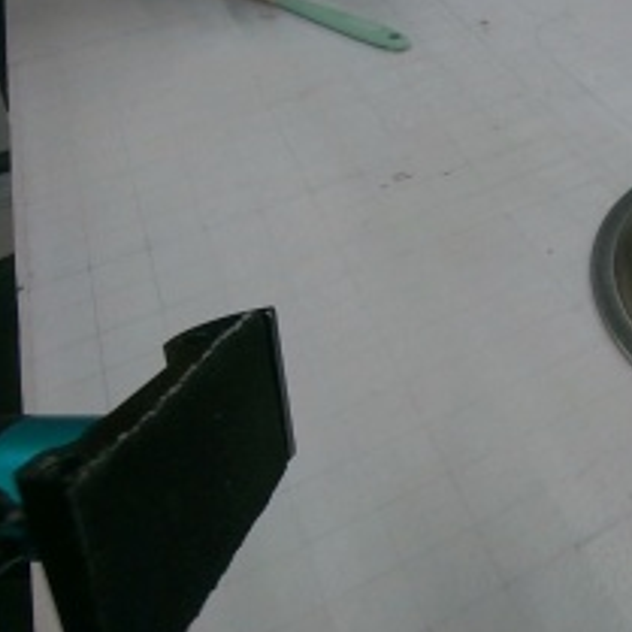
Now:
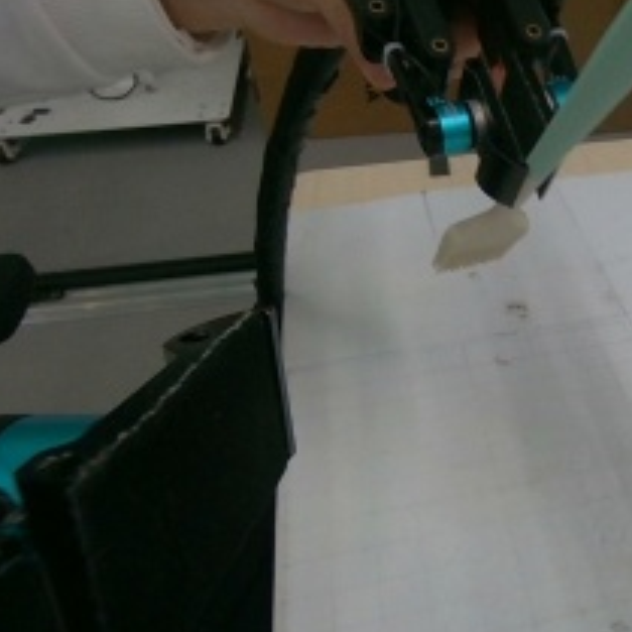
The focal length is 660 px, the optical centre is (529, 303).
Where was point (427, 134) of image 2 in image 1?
moved
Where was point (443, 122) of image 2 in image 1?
moved
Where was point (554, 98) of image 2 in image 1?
out of view
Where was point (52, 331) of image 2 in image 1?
out of view
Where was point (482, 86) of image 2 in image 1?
out of view
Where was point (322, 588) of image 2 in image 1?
[69, 212]
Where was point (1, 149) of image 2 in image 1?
out of view
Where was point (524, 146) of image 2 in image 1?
moved
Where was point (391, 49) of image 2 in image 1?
moved
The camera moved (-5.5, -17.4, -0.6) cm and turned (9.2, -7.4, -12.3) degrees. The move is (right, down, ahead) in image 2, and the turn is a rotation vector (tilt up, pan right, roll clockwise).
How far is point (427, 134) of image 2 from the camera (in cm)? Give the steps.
In image 1: it moved, so can't triangulate
Estimated depth ≈ 19.4 cm
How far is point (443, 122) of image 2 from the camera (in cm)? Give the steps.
In image 1: it moved, so can't triangulate
Estimated depth ≈ 19.4 cm
